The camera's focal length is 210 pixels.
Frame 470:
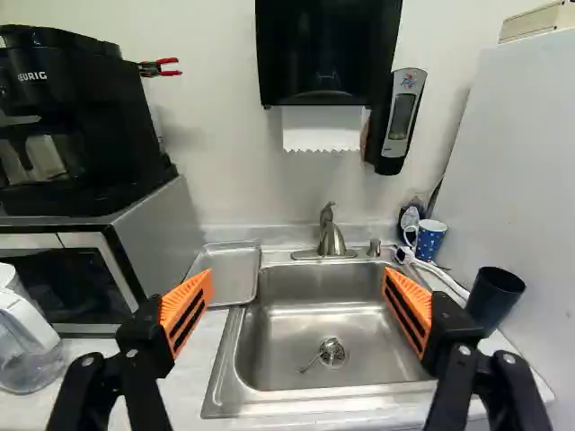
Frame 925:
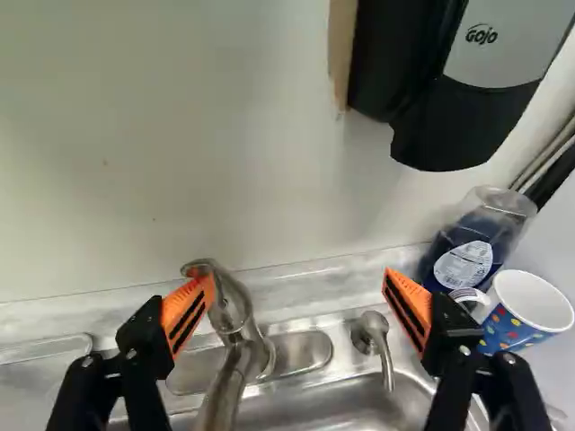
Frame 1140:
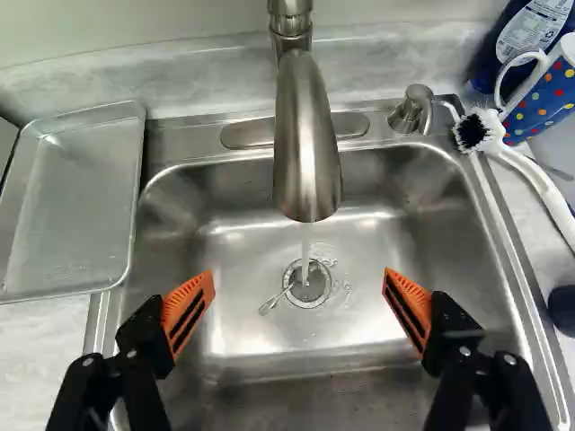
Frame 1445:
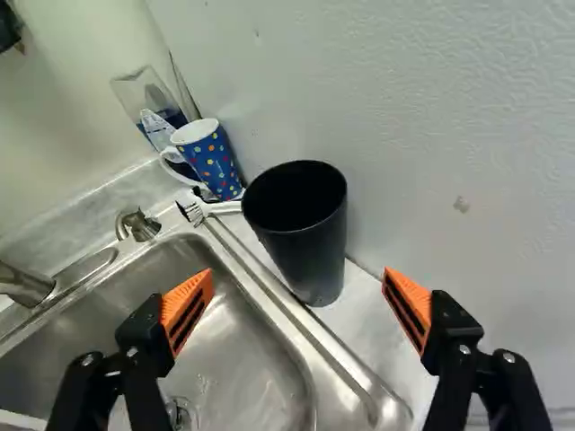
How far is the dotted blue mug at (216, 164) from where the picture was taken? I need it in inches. about 15.5 inches
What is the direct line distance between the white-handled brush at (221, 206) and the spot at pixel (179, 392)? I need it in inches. about 15.3 inches
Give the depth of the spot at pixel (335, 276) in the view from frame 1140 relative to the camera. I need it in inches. about 20.2 inches
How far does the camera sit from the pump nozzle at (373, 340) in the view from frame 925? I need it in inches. about 12.4 inches
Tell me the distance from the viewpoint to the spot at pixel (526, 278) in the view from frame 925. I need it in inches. about 11.2 inches
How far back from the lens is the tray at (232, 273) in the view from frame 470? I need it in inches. about 29.1 inches
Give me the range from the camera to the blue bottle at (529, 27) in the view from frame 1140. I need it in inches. about 10.5 inches
